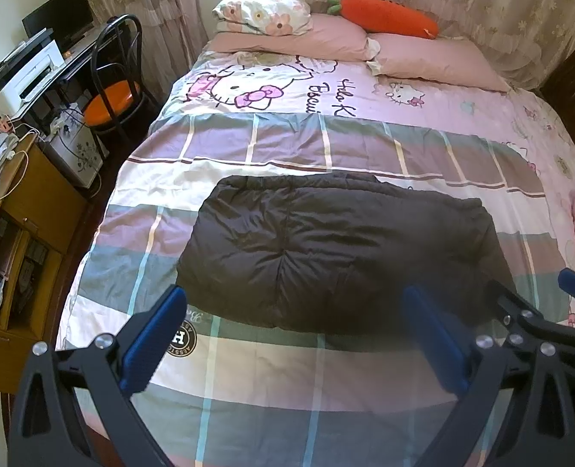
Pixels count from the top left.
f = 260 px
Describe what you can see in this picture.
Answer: A dark, puffy quilted item lies spread out on a bed with striped bedding and pink pillows, with a desk, a chair and wooden furniture to the left and black and blue robot parts in the foreground.
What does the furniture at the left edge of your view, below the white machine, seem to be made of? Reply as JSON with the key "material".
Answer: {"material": "wood"}
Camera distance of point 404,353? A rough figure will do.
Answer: about 18 inches
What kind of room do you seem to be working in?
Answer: It looks like a bedroom.
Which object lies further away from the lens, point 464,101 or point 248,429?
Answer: point 464,101
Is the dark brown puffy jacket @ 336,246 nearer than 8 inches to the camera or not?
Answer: no
